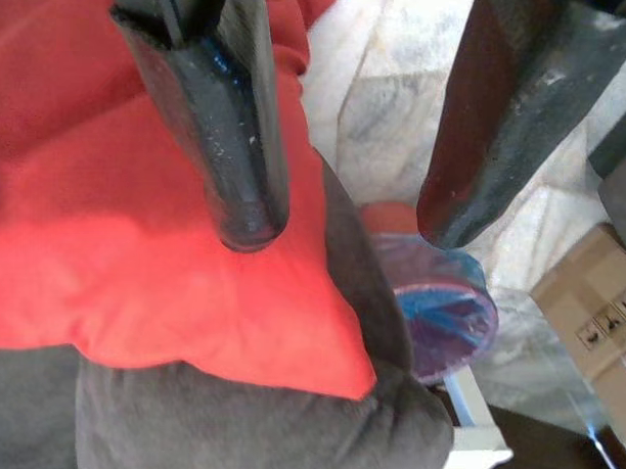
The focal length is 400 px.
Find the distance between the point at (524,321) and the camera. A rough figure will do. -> 108 centimeters, roughly.
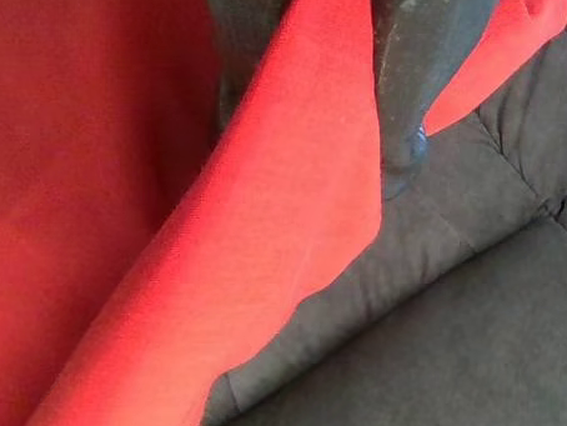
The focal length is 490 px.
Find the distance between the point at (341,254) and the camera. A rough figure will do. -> 8 centimeters, roughly.
